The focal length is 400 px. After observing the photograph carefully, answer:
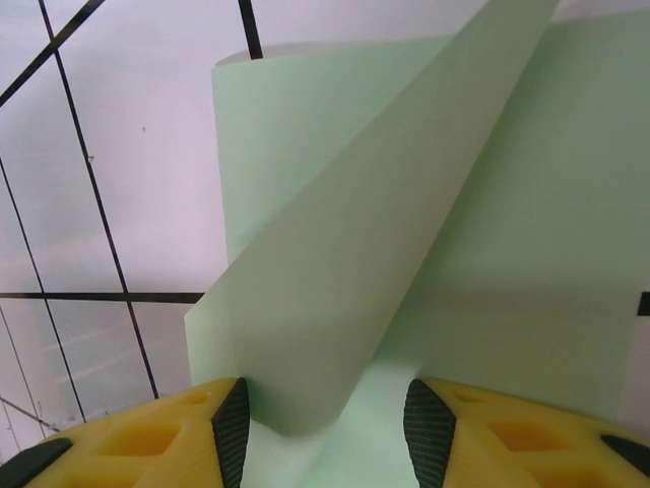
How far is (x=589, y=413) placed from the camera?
70 mm

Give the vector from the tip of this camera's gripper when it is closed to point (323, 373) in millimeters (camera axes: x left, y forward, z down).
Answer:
(2, 8, -3)

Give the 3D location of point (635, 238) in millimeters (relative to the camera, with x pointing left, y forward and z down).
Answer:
(-47, 60, -2)

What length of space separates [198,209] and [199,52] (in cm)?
4.4

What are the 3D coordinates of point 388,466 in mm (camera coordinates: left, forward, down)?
(-16, 102, 56)

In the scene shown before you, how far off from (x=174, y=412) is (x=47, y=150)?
0.160 metres

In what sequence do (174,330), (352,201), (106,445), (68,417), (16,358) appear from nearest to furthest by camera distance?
(106,445) < (352,201) < (174,330) < (68,417) < (16,358)

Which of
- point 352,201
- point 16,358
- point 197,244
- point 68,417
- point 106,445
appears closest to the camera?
point 106,445

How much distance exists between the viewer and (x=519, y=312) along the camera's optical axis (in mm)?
73

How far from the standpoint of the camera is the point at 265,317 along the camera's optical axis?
10.2 centimetres

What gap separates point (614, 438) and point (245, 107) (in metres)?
0.100

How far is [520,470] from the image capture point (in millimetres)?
55

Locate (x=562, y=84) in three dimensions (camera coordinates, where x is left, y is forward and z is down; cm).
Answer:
(-3.7, 6.1, -2.5)

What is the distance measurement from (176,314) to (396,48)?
0.115m

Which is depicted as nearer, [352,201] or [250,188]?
[352,201]

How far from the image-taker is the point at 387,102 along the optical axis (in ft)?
0.257

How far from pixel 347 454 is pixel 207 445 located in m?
0.056

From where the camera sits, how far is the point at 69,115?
0.156 metres

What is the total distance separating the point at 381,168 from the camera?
80 millimetres

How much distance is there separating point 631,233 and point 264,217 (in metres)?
0.078

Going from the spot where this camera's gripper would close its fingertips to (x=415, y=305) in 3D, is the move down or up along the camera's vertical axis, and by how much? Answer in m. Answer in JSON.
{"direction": "up", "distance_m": 0.022}

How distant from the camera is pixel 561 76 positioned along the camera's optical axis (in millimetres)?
61

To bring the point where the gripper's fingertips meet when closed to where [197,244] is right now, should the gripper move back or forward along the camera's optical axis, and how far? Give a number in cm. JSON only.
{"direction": "forward", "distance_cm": 3.4}

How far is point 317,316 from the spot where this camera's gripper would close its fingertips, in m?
0.019

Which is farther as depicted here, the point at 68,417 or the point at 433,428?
the point at 68,417

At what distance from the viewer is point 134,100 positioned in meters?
0.128
